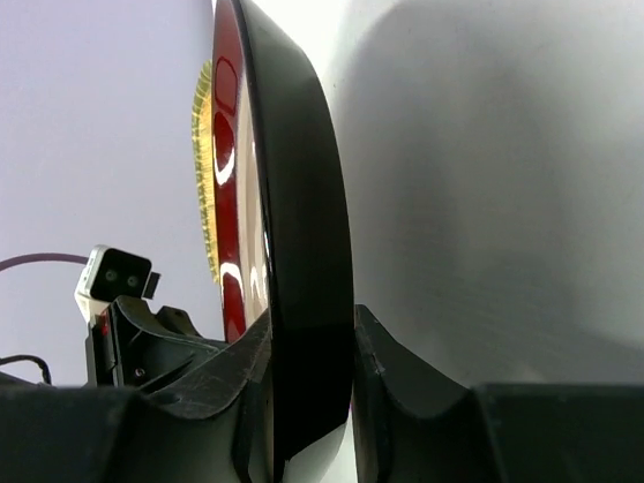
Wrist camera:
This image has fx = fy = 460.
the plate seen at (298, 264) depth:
11 centimetres
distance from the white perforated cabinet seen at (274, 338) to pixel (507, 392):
white perforated cabinet not found
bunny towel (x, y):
no bunny towel in this image
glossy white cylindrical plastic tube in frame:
no
